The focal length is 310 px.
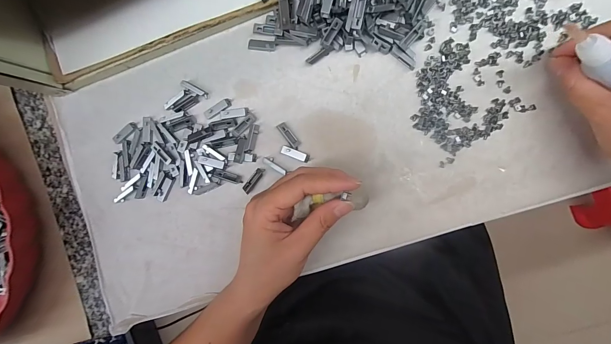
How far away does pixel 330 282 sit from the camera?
14.26 inches

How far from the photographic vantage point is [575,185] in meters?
0.246

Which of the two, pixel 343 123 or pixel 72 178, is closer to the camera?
pixel 343 123

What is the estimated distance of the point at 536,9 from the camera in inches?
9.52

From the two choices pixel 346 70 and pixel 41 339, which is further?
pixel 41 339

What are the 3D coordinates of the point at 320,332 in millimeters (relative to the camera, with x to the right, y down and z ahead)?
(15, 163, 314)

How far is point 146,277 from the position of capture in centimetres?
29.5

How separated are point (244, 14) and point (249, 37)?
0.018 metres

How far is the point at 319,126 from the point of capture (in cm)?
26.8

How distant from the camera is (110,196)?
0.946ft

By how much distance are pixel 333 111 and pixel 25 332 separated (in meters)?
0.369

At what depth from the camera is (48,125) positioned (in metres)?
0.298

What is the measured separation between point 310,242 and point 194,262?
0.131 meters

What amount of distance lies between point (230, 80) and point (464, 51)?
0.655 ft

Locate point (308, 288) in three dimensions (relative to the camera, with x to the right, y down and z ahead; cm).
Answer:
(0.3, 13.7, 36.4)

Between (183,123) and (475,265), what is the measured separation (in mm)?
359

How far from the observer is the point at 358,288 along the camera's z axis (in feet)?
1.159

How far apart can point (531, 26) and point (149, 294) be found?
0.402 m

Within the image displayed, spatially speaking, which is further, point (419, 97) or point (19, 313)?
point (19, 313)

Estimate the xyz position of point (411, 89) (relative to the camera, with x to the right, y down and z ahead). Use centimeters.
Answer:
(8.9, -6.9, 25.8)

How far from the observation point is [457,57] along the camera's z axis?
251 mm
